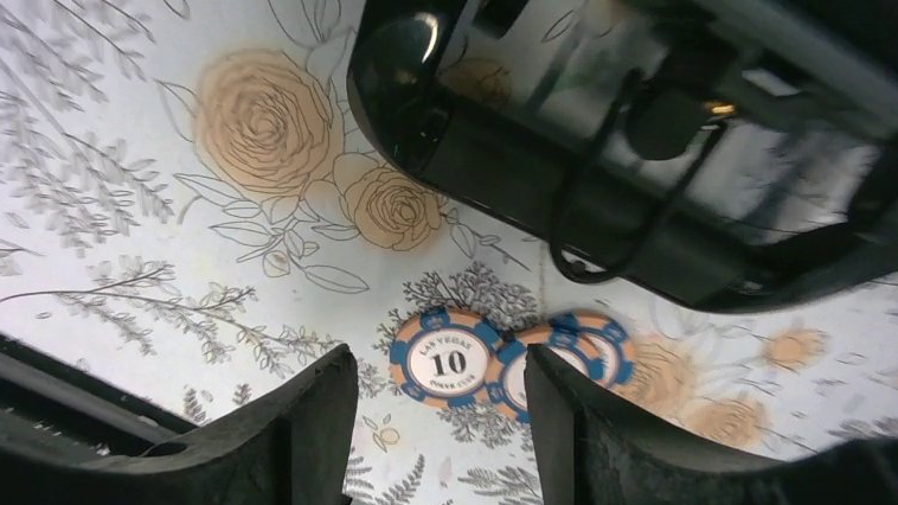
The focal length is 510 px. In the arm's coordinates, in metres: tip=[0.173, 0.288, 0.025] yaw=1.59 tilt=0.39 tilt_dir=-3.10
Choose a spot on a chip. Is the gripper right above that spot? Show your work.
Chip: pixel (447, 343)
Spot straight below the gripper: (441, 320)
Error right in the picture ≈ 0.001 m
Error up in the picture ≈ -0.008 m
Picture right, in the arm's axes = (cos(yaw), sin(yaw)) = (cos(1.59), sin(1.59)) = (-0.019, 1.000)
Picture up, in the arm's axes = (-sin(yaw), cos(yaw)) = (-1.000, -0.019)
Move = error right × picture right + error up × picture up = 0.001 × (-0.019, 1.000) + (-0.008) × (-1.000, -0.019) = (0.008, 0.001) m
Goal = tip + move = (0.173, 0.288) + (0.008, 0.001) = (0.181, 0.289) m
Distance to move = √(0.008² + 0.001²) = 0.008 m
Lined up (within 0.02 m)? 0.008 < 0.02, so yes
